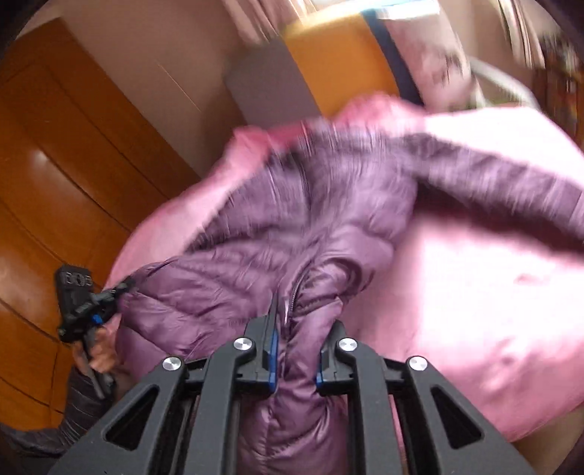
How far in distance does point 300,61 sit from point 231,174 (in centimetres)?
65.7

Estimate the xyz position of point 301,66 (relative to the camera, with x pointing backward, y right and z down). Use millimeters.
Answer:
(-875, 41, -799)

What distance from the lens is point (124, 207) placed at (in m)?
1.19

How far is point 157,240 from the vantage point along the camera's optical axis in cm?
77.2

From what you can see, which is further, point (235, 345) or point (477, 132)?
point (477, 132)

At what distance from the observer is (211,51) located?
100.6 cm

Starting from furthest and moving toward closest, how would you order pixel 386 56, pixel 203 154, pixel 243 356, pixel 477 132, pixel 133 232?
pixel 203 154
pixel 133 232
pixel 386 56
pixel 477 132
pixel 243 356

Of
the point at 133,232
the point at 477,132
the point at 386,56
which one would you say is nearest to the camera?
the point at 477,132

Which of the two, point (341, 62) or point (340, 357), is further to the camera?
point (341, 62)

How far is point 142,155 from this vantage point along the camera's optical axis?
131.4cm

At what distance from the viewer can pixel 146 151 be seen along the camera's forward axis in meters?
1.34

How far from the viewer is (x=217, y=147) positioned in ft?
5.24

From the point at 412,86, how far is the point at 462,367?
109.8cm

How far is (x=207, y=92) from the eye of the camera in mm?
1246

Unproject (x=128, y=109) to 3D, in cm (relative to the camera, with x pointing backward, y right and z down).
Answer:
(-118.8, -118.4, -93.9)

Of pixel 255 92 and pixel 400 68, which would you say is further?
pixel 255 92

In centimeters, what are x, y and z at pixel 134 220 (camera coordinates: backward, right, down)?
(-124.3, -101.0, -11.8)

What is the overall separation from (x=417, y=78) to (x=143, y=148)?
67.45 inches

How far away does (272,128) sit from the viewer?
1.11 meters

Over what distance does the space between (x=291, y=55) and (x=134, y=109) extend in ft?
4.01

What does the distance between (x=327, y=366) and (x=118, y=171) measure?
1629 mm

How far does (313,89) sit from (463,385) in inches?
45.64

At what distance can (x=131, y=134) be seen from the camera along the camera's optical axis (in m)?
1.23
